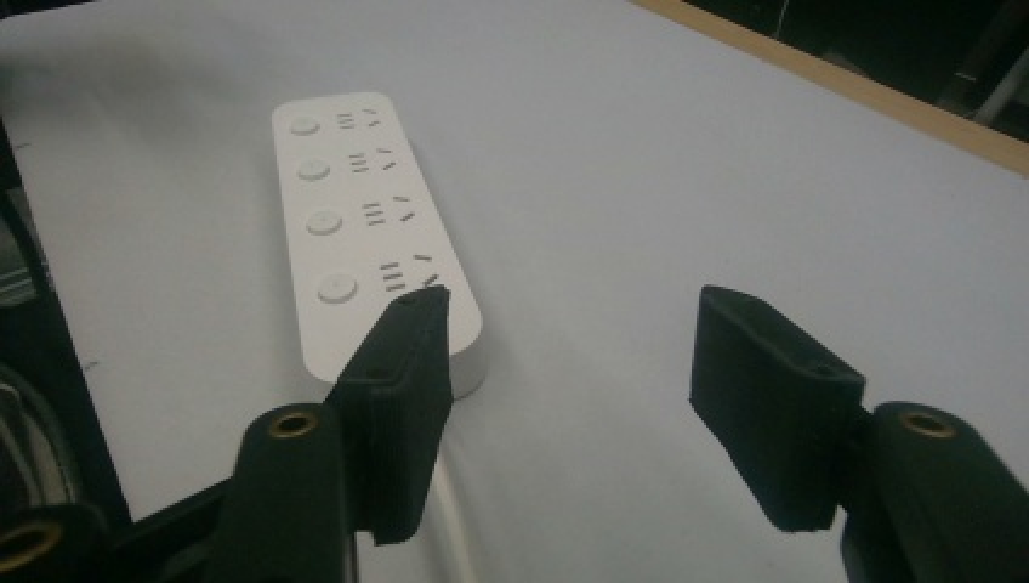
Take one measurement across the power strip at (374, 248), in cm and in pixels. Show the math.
Actual span ≈ 6.9 cm
Opposite edges: (289, 261), (450, 238)
Span in pixels = √((450 − 289)² + (261 − 238)²) = 163 px
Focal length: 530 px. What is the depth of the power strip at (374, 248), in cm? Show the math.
Distance from the camera = focal length × actual span / span in pixels = 530 × 6.9 / 163 = 22.4 cm
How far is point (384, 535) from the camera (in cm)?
7.4
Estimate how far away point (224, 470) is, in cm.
19.3
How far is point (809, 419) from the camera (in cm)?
7.1
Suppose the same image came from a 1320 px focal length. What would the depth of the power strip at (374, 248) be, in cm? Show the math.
Distance from the camera = focal length × actual span / span in pixels = 1320 × 6.9 / 163 = 55.9 cm
